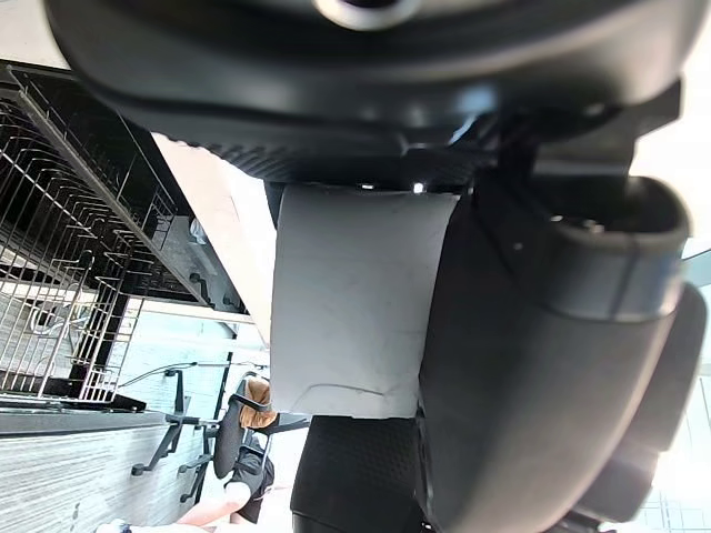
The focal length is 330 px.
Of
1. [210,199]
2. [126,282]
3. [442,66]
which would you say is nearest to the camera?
[442,66]

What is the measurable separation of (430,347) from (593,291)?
3.4 centimetres

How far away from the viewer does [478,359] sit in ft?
0.180

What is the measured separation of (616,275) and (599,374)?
15 millimetres

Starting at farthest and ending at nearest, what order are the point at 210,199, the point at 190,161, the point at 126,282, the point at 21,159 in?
the point at 126,282
the point at 21,159
the point at 210,199
the point at 190,161

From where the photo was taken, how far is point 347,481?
0.134 m

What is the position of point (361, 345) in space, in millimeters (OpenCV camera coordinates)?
(-3, 14, 77)

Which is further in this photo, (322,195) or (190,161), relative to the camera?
(190,161)

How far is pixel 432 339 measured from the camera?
0.068m

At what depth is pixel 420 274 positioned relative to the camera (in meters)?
0.074

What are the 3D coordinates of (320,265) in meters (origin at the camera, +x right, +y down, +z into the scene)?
(-0.012, -0.004, 0.075)

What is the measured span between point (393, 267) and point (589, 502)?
6.4 cm

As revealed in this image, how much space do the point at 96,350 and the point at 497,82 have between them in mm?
793

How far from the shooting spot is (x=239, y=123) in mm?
48

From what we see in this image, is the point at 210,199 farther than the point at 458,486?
Yes

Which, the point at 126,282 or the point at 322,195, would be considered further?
the point at 126,282

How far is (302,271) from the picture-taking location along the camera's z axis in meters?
0.076

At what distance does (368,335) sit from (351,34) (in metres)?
0.056

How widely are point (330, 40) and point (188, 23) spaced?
16 mm

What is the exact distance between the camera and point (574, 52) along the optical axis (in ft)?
0.127

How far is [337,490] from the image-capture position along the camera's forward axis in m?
0.132

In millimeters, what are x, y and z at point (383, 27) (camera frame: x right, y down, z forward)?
(1, -29, 37)

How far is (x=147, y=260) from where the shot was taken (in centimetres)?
61.0
